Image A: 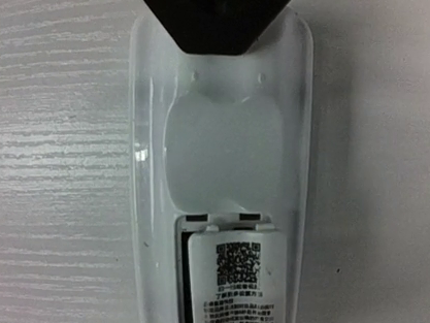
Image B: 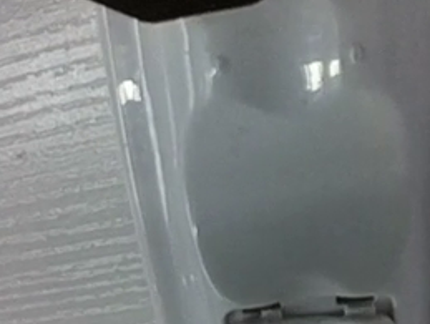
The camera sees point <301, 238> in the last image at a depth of 8cm.
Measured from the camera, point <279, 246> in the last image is 8cm away.
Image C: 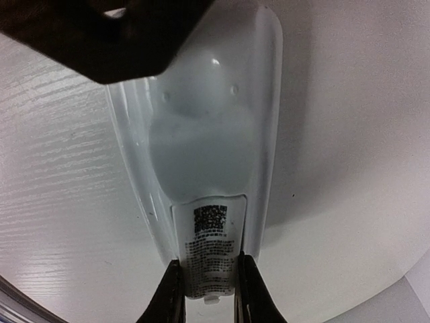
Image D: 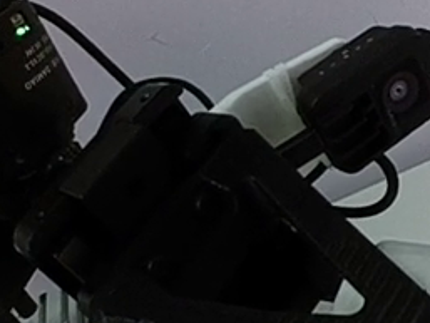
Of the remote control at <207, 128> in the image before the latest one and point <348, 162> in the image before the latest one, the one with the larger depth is point <348, 162> in the image before the latest one.
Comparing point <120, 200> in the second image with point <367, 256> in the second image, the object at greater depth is point <120, 200> in the second image.
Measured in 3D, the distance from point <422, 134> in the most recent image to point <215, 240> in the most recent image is 54cm.
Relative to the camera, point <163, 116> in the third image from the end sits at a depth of 9cm.
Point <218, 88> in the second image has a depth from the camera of 8cm.
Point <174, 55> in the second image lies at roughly 8cm from the camera.
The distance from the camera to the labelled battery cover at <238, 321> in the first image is 8cm.
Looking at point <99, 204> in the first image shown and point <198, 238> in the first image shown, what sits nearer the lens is point <198, 238> in the first image shown.
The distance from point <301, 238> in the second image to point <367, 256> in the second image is 1cm.
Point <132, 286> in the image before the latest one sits 13cm from the camera.
